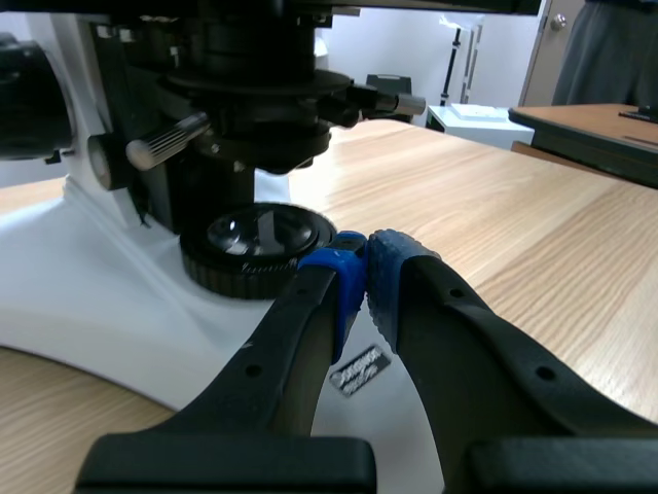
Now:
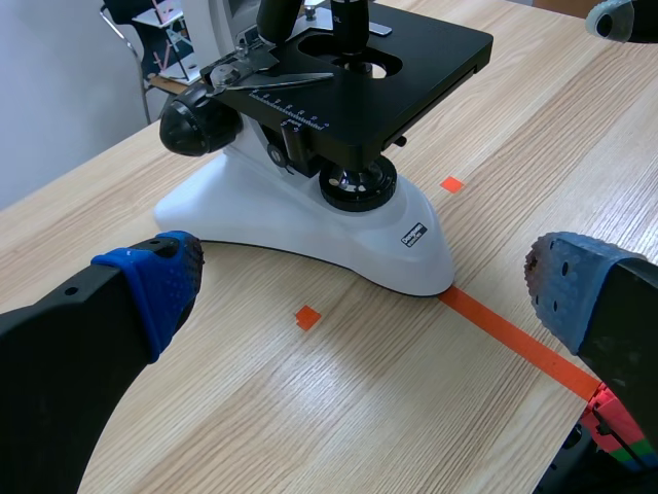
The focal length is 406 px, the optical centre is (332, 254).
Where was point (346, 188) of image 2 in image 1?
[229, 249]
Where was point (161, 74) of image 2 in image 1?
hidden
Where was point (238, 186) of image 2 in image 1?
[50, 241]
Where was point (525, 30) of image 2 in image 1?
[513, 167]
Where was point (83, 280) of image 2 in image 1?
on the gripper
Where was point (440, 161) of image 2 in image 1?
hidden
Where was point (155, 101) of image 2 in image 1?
hidden
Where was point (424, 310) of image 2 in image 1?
out of view
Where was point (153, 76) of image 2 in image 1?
hidden
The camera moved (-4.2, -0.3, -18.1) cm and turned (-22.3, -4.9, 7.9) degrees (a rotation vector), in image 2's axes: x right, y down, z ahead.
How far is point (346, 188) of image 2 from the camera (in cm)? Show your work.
Match in image 1: (229, 249)
Lens distortion: small
Corrected for the turn = (229, 249) rotated by (22.3, 4.9, -7.9) degrees = (248, 97)
Disparity in x = 248 - 346 = -98 px
Pixels from centre = 248 - 332 = -84 px
Depth = (focal length * move right - pixels from centre * move ahead) / disparity = (406 * (-4.2) - (-84) * (-18.1)) / (-98) = (-1705.2 - 1520.4) / (-98) = -3225.6 / (-98) = 32.9 cm
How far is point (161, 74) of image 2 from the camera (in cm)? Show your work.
Match in image 1: hidden, so can't triangulate
Estimated depth: about 123.9 cm
